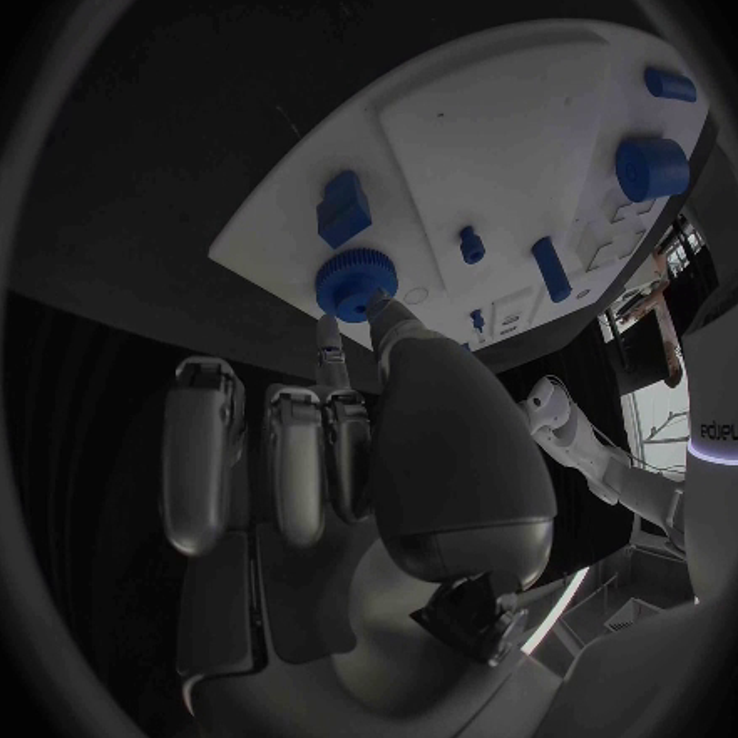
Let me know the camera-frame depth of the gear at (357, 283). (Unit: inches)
approx. 6in

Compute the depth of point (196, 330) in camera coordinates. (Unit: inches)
approx. 7in

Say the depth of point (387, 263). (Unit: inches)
approx. 6in

